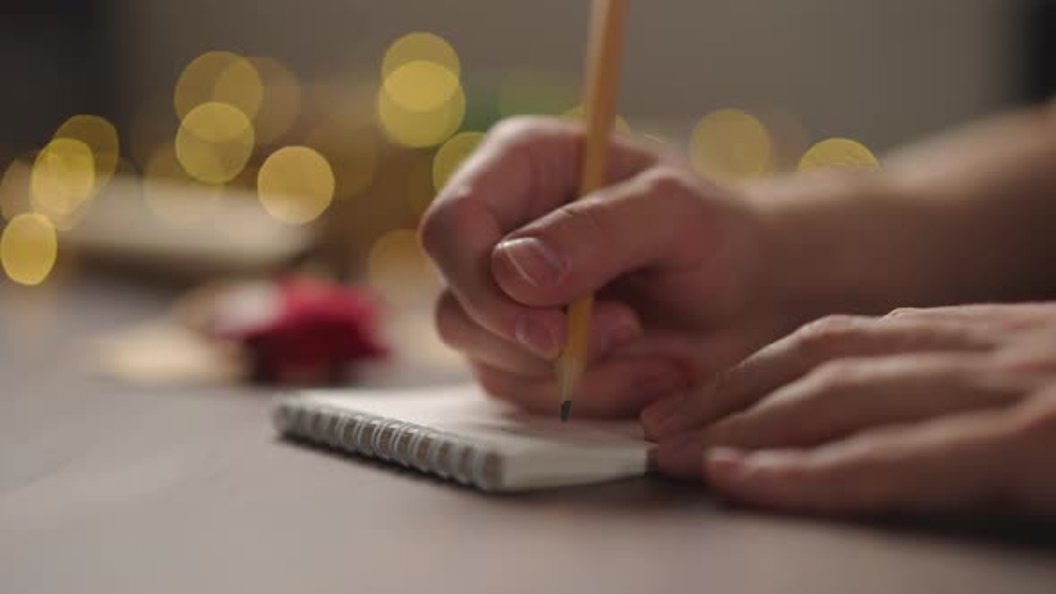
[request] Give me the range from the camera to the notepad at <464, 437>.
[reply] 42.8cm
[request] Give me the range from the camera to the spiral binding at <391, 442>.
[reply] 44.0cm
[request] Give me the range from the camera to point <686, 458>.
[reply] 41.8cm
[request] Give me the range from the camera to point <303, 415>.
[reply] 47.5cm
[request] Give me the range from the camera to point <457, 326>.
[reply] 50.1cm
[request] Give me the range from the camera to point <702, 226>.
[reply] 50.1cm
